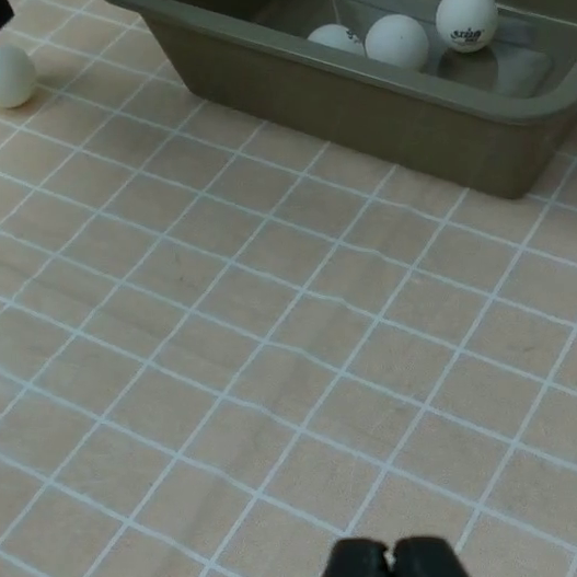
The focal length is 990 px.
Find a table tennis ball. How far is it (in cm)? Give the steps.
Position in the image: (396, 42)
Opposite edges: (368, 32), (429, 47)
Size in the image = sqrt((429 - 368)^2 + (47 - 32)^2) = 63 px
Physical size: about 3.9 cm
Depth = focal length * physical size / size in the image = 990 * 3.9 / 63 = 61.3 cm
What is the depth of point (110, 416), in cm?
50.1
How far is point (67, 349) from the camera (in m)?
0.530
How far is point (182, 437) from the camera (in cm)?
49.0
